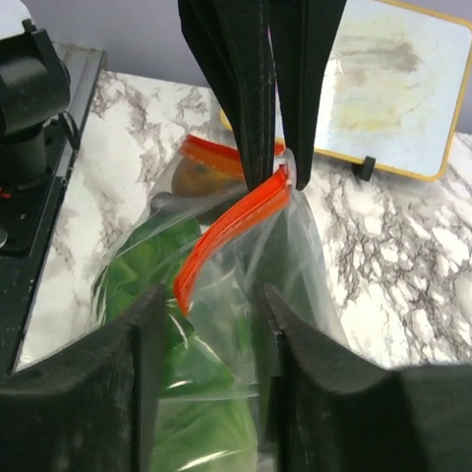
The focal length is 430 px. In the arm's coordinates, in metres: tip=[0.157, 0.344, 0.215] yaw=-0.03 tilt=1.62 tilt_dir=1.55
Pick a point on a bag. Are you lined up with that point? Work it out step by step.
Bag: at (256, 248)
Where the gripper would land if it went straight down: (209, 291)
Offset right in the image ≈ 0.015 m
Offset up in the image ≈ 0.013 m
Image right, in the arm's axes = (cos(yaw), sin(yaw)) = (cos(-0.03), sin(-0.03)) = (1.000, -0.030)
Image up, in the arm's axes = (-sin(yaw), cos(yaw)) = (0.030, 1.000)
Move = offset right · image right + offset up · image up = 0.015 · (1.000, -0.030) + 0.013 · (0.030, 1.000) = (0.015, 0.013) m
Goal = tip + move = (0.157, 0.344) + (0.015, 0.013) = (0.172, 0.357) m
Distance to move = √(0.015² + 0.013²) = 0.01985 m
Lined up (within 0.02 m)? 0.01985 < 0.02, so yes
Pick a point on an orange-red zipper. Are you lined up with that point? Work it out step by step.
Orange-red zipper: at (265, 201)
Where the gripper would land if it went straight down: (209, 291)
Offset right in the image ≈ 0.012 m
Offset up in the image ≈ 0.018 m
Image right, in the arm's axes = (cos(yaw), sin(yaw)) = (cos(-0.03), sin(-0.03)) = (1.000, -0.030)
Image up, in the arm's axes = (-sin(yaw), cos(yaw)) = (0.030, 1.000)
Move = offset right · image right + offset up · image up = 0.012 · (1.000, -0.030) + 0.018 · (0.030, 1.000) = (0.013, 0.018) m
Goal = tip + move = (0.157, 0.344) + (0.013, 0.018) = (0.170, 0.362) m
Distance to move = √(0.013² + 0.018²) = 0.022 m
Lined up (within 0.02 m)? 0.022 ≥ 0.02, so no
